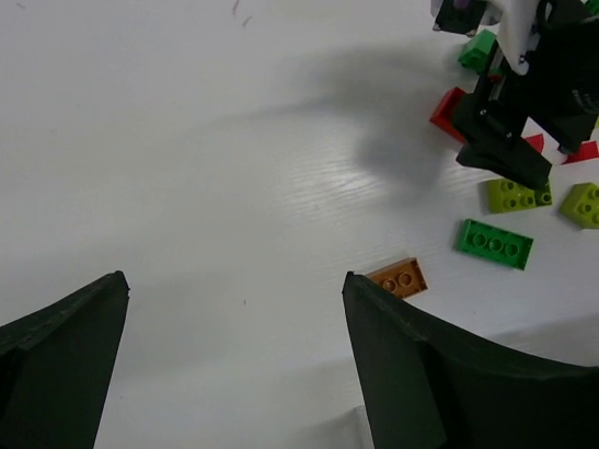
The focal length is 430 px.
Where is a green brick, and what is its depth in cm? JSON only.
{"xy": [495, 242], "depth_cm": 39.8}
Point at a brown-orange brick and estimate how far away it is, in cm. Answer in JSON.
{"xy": [399, 278], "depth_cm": 39.3}
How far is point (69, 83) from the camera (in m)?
0.394
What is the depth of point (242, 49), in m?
0.396
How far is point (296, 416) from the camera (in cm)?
40.5
